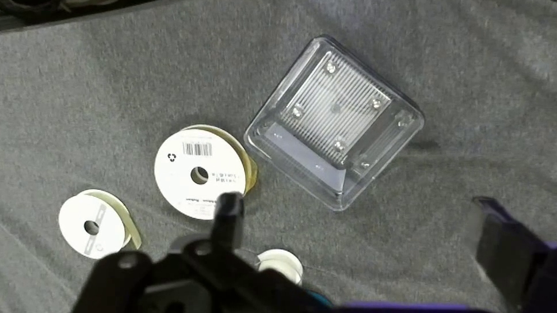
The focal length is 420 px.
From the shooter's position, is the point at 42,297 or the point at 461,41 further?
the point at 42,297

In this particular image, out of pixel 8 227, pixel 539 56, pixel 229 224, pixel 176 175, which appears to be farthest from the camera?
pixel 8 227

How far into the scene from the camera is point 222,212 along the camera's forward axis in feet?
0.46

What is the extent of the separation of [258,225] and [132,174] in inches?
6.14

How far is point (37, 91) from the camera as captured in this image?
47.5cm

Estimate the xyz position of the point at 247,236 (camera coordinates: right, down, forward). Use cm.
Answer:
(-3.6, 9.2, 48.5)

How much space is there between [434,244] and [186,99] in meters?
0.30

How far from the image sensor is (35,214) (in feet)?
1.75

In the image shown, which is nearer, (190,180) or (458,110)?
(458,110)

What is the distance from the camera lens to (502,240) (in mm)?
137

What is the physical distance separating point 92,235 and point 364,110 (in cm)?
35.5

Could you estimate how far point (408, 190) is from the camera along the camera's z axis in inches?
16.92

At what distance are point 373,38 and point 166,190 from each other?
0.885 feet

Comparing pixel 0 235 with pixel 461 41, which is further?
pixel 0 235

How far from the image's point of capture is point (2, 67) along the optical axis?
474mm

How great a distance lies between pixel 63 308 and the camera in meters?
0.58

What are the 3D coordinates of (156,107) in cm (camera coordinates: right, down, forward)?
(-13.0, -5.3, 45.4)

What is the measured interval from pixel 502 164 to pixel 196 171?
31.2cm

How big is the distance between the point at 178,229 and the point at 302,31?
26.7 centimetres

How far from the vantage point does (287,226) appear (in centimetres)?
47.1

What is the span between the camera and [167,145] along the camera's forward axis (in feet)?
1.49

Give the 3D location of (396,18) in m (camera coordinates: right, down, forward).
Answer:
(0.106, -0.124, 0.381)

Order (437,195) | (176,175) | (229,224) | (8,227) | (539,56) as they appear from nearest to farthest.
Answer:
(229,224) < (539,56) < (437,195) < (176,175) < (8,227)
